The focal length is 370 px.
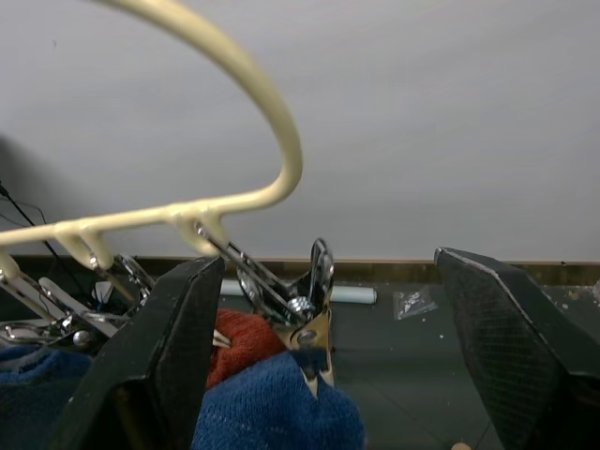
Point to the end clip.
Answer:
(314, 301)

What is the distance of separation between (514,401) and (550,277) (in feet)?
3.764

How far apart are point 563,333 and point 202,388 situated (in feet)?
0.241

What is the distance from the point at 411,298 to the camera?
1.031 m

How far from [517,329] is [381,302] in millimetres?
1000

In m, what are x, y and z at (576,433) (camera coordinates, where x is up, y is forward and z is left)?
(-0.034, 0.060, -0.045)

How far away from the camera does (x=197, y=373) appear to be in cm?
8.0

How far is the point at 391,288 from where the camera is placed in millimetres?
1059

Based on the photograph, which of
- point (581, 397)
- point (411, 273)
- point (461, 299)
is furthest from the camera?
point (411, 273)

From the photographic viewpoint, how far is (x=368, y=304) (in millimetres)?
1030

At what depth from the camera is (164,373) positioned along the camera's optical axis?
0.063 meters

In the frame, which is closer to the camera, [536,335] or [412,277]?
[536,335]

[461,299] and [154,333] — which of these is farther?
[461,299]

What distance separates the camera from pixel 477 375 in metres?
0.084

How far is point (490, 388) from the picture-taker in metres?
0.079

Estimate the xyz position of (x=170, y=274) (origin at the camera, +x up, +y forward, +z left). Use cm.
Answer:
(-1.2, 8.8, 3.1)

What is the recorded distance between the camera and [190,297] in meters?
0.078
